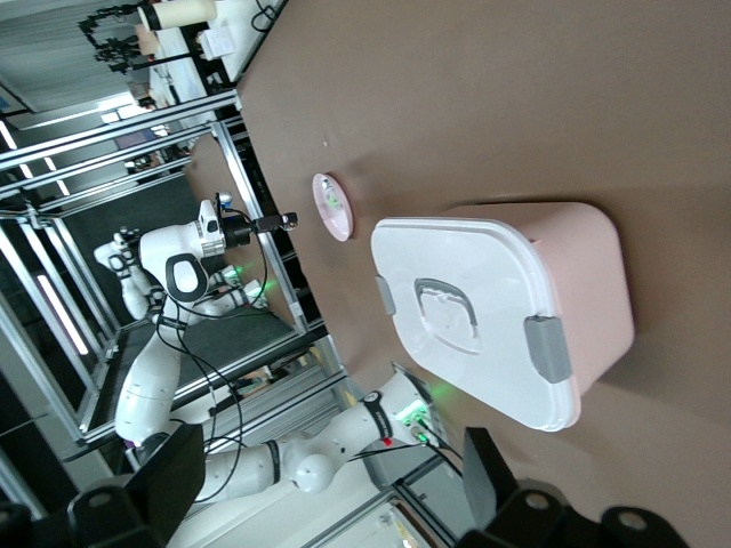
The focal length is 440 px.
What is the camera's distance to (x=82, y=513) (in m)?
0.100

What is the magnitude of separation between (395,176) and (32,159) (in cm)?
119.9

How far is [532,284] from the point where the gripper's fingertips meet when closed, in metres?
0.281

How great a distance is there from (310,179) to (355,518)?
155.3cm

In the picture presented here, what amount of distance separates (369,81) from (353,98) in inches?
3.20

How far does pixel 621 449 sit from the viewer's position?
605 mm

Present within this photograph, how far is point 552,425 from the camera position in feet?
1.453

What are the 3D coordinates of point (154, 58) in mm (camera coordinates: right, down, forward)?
(-1267, -1289, 2598)

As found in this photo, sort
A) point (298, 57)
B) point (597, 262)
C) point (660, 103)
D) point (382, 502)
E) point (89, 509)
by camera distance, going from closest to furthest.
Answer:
point (89, 509) < point (660, 103) < point (597, 262) < point (298, 57) < point (382, 502)

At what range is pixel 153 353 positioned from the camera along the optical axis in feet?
3.000

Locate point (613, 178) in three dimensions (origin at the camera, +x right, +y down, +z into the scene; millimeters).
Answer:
(251, -99, 448)

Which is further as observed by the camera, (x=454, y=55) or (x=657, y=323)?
(x=454, y=55)

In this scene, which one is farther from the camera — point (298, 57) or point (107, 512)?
point (298, 57)

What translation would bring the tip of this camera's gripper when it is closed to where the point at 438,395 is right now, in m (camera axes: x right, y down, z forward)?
(0.185, 0.240, 0.940)

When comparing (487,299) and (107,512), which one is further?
(487,299)

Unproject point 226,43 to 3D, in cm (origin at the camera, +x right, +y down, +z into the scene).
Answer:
(-43.1, -70.7, 133.6)

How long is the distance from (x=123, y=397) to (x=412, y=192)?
0.716 m

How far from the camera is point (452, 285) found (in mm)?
504

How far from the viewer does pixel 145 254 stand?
820mm

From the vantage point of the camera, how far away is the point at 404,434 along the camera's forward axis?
3.855 ft

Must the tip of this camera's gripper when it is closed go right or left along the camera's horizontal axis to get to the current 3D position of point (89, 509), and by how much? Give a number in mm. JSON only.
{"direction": "left", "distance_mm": 53}

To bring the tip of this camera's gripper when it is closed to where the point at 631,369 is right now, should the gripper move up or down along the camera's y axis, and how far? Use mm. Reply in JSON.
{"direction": "down", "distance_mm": 54}

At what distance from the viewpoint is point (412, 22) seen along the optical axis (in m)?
0.611

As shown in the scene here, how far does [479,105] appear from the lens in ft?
1.867

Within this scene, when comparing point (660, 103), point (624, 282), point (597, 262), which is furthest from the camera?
point (624, 282)

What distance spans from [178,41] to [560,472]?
7.725ft

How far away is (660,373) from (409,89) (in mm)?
514
